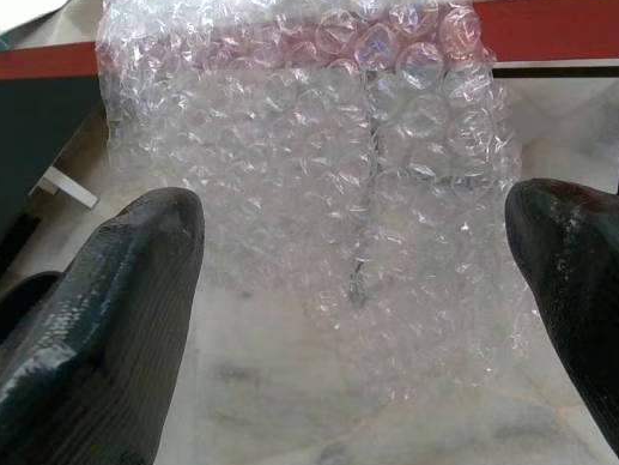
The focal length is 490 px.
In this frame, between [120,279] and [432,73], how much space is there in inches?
3.32

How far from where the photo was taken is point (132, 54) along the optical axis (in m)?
0.15

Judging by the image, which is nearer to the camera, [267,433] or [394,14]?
[394,14]

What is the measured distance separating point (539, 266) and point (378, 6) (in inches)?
2.67

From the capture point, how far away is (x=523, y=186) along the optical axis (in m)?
0.10

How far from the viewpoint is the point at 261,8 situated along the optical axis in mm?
124

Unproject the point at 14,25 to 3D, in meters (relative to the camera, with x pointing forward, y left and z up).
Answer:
(0.229, 0.139, 0.097)

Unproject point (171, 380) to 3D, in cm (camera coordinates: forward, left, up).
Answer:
(7.9, 2.2, -2.4)

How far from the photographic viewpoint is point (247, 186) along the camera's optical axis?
0.477 feet

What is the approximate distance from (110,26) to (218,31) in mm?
50

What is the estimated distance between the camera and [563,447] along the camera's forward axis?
65.0 centimetres

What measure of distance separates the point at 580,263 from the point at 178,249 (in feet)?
0.21

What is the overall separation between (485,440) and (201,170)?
2.281 feet

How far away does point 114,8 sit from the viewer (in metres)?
0.16

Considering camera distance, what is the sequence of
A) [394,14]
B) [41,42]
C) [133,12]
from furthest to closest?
[41,42] → [133,12] → [394,14]

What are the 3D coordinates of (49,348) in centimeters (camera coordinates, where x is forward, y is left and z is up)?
(5.6, 3.0, -1.3)

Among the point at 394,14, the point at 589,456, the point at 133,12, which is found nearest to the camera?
the point at 394,14

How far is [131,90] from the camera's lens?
0.509ft

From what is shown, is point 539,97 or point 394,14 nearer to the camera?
point 394,14

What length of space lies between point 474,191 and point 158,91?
98mm

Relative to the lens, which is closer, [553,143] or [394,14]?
[394,14]

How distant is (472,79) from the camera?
0.11m

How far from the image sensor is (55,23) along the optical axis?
0.756 feet
